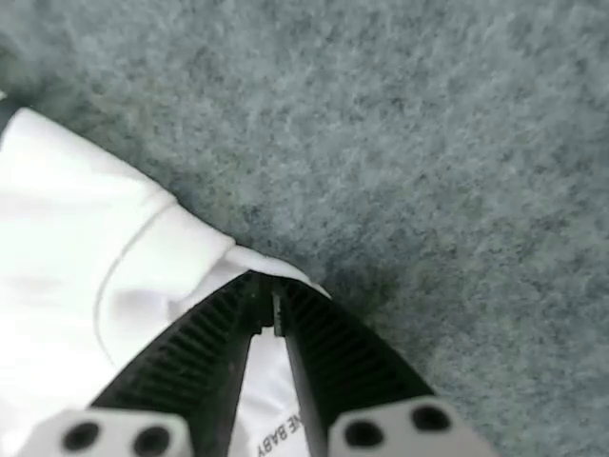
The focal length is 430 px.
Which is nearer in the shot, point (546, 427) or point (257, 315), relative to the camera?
point (257, 315)

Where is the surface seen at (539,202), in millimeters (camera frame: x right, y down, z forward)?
(59, -5, 107)

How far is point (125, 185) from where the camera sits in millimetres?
107

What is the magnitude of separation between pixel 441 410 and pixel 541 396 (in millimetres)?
83

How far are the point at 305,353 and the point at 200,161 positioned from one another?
52 millimetres

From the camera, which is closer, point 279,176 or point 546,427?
point 279,176

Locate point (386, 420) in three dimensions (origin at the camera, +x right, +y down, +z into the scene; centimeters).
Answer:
(1.5, 3.4, 7.4)

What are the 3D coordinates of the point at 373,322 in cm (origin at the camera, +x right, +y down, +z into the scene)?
(2.2, 2.9, 12.7)

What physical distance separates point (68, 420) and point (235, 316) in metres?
0.04

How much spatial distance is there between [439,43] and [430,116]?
0.01 m

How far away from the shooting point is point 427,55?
9.3 cm

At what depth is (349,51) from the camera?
0.307ft

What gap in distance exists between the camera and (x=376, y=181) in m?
0.11

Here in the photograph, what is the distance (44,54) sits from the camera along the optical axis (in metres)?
0.10

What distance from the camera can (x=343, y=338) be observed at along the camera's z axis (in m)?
0.10

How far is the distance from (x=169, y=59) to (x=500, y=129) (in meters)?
0.08

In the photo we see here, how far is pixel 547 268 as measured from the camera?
11.6cm

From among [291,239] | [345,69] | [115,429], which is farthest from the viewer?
[291,239]

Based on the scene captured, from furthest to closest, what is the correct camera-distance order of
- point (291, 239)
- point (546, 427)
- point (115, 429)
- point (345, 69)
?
point (546, 427), point (291, 239), point (345, 69), point (115, 429)

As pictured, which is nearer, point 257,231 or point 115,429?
point 115,429

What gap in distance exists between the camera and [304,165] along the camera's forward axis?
0.347 ft

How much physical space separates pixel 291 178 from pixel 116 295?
0.06 m

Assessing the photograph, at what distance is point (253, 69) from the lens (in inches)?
3.78
